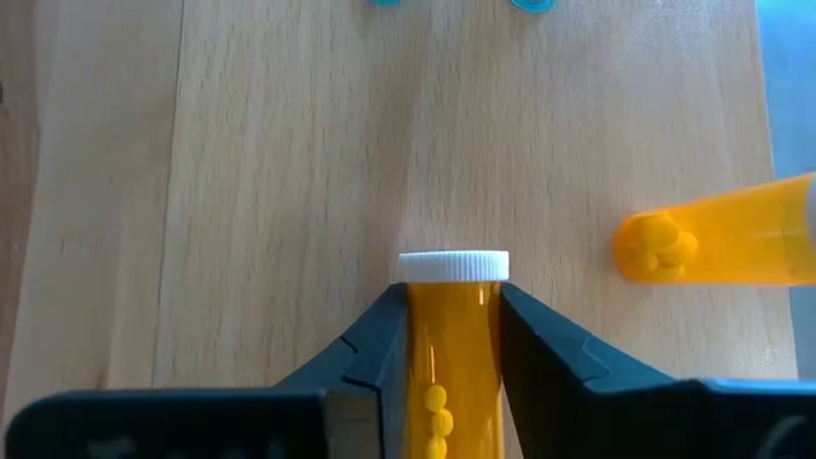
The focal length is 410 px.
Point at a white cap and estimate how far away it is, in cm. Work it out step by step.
Location: (451, 265)
Edges: (397, 267), (508, 265)
Size in the image = √((508 − 397)² + (267 − 265)²) = 111 px
Real size ≈ 2.5 cm
Distance = focal length × real size ÷ size in the image = 410 × 2.5 ÷ 111 = 9.2 cm
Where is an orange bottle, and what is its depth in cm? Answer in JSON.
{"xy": [732, 237], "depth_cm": 9.3}
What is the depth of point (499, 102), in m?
0.117
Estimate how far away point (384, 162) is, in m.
0.108
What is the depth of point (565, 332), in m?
0.076
